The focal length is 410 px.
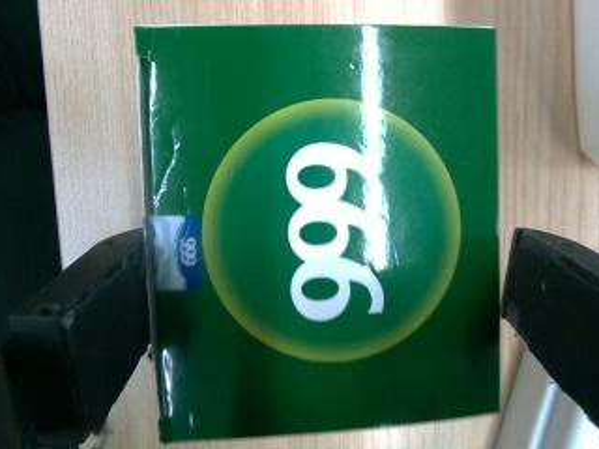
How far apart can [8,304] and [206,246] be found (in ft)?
0.778

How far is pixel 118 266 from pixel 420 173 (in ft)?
0.206

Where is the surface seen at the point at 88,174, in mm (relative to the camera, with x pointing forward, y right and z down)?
(153, -80, -19)

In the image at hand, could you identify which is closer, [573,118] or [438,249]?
[438,249]

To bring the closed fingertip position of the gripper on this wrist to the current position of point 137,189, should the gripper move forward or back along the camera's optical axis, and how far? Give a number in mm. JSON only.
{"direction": "forward", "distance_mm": 42}

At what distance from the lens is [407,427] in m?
0.169

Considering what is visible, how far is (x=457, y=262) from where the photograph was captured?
0.088 meters

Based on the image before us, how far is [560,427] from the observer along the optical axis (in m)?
0.152

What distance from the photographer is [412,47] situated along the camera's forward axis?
8.4 centimetres

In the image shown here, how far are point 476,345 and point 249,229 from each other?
0.056 metres

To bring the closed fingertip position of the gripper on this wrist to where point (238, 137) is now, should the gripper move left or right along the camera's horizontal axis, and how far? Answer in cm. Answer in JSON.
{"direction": "left", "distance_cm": 2.1}

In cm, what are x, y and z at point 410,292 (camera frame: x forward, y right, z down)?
(8.7, 2.4, 1.5)

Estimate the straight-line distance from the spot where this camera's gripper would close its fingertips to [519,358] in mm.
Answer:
114

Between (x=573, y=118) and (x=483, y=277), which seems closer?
(x=483, y=277)

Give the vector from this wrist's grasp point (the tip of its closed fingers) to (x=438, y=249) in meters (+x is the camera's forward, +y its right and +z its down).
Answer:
(-0.026, 0.021, -0.003)

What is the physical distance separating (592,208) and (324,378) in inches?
5.94

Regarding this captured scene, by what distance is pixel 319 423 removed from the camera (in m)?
0.086

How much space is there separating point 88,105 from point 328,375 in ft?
0.435

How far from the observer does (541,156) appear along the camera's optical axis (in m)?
0.168

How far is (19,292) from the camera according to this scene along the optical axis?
25.3cm

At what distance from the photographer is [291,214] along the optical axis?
0.084 meters

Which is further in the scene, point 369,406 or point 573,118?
point 573,118

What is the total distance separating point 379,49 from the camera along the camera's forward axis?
8.4 cm

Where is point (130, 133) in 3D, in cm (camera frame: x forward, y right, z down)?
(15.3, -6.4, -3.4)
